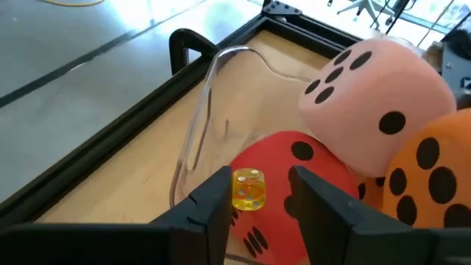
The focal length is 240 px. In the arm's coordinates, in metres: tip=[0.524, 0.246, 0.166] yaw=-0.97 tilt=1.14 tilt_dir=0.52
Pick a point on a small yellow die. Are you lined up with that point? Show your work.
Small yellow die: at (249, 189)
Going straight down, the gripper lands at: (256, 184)
Offset right in the picture ~ -0.003 m
Offset up in the picture ~ -0.002 m
Picture right, in the arm's axes = (cos(yaw), sin(yaw)) = (cos(-0.97), sin(-0.97)) = (0.565, -0.825)
Picture up, in the arm's axes = (-sin(yaw), cos(yaw)) = (0.825, 0.565)
Move = offset right * picture right + offset up * picture up = -0.003 * (0.565, -0.825) + (-0.002) * (0.825, 0.565) = (-0.003, 0.001) m
Target = tip + move = (0.524, 0.246) + (-0.003, 0.001) = (0.521, 0.247) m
Length of the move = sqrt((-0.003)**2 + 0.001**2) = 0.003 m
Lined up (within 0.02 m)? 0.003 < 0.02, so yes
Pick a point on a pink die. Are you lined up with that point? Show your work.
Pink die: at (375, 87)
Going straight down, the gripper lands at: (256, 184)
Offset right in the picture ~ 0.079 m
Offset up in the picture ~ 0.068 m
Picture right, in the arm's axes = (cos(yaw), sin(yaw)) = (cos(-0.97), sin(-0.97)) = (0.565, -0.825)
Picture up, in the arm's axes = (-sin(yaw), cos(yaw)) = (0.825, 0.565)
Move = offset right * picture right + offset up * picture up = 0.079 * (0.565, -0.825) + 0.068 * (0.825, 0.565) = (0.101, -0.027) m
Target = tip + move = (0.524, 0.246) + (0.101, -0.027) = (0.625, 0.219) m
Length of the move = sqrt(0.101**2 + (-0.027)**2) = 0.105 m
Lined up (within 0.02 m)? 0.105 >= 0.02, so no
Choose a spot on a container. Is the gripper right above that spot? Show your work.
Container: at (202, 126)
Going straight down, the gripper lands at: (256, 184)
Offset right in the picture ~ -0.035 m
Offset up in the picture ~ 0.149 m
Picture right, in the arm's axes = (cos(yaw), sin(yaw)) = (cos(-0.97), sin(-0.97)) = (0.565, -0.825)
Picture up, in the arm's axes = (-sin(yaw), cos(yaw)) = (0.825, 0.565)
Move = offset right * picture right + offset up * picture up = -0.035 * (0.565, -0.825) + 0.149 * (0.825, 0.565) = (0.103, 0.113) m
Target = tip + move = (0.524, 0.246) + (0.103, 0.113) = (0.627, 0.359) m
Length of the move = sqrt(0.103**2 + 0.113**2) = 0.153 m
Lined up (within 0.02 m)? 0.153 >= 0.02, so no
